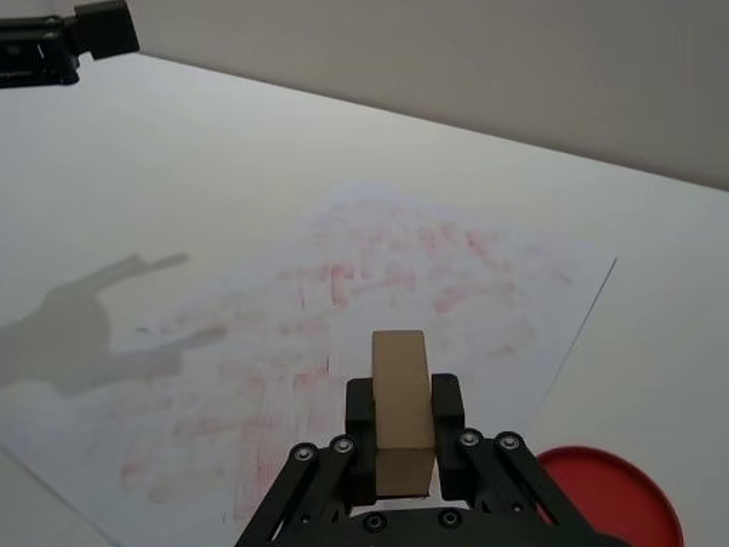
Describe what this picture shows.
A black gripper holds a tan block over white paper covered in faint red smudges on a pale table, with part of a round red dish at the lower right and part of another black device at the upper left.
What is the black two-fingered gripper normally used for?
Grasping and moving objects
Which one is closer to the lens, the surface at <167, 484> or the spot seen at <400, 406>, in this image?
The spot seen at <400, 406>.
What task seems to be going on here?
Possibly marking paper with a block
